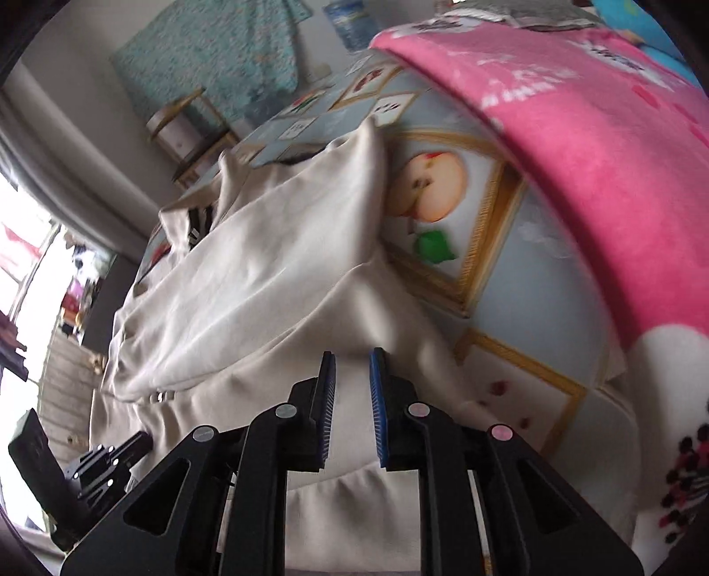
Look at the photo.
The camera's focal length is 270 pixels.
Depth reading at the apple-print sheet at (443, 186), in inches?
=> about 6.5 in
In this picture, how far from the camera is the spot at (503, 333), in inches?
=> about 4.4 in
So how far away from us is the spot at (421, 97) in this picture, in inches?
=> about 9.0 in
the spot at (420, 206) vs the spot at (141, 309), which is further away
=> the spot at (141, 309)
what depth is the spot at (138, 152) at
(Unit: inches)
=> about 48.5 in
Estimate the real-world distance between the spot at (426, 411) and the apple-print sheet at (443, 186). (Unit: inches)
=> about 5.7 in
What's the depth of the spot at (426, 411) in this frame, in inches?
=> about 3.0 in
